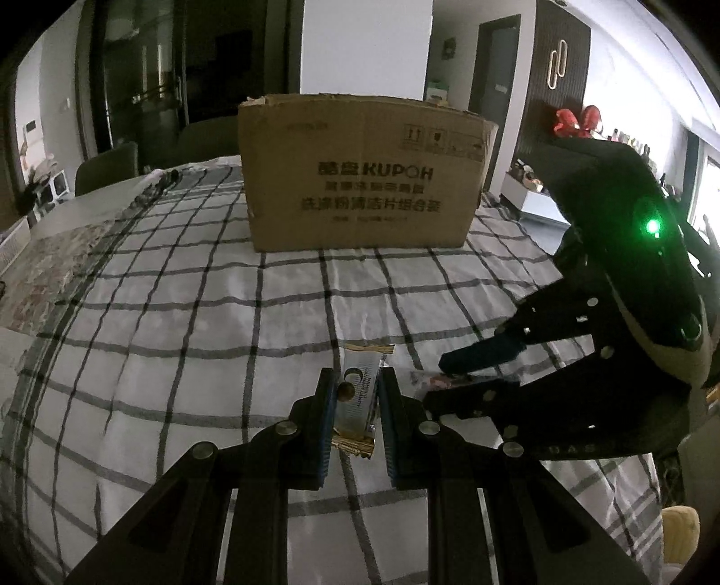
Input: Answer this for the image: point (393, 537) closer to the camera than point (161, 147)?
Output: yes
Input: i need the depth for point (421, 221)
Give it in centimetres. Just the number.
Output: 26.2
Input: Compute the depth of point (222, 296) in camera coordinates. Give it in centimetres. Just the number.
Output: 21.9
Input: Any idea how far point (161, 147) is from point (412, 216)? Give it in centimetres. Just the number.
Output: 176.5
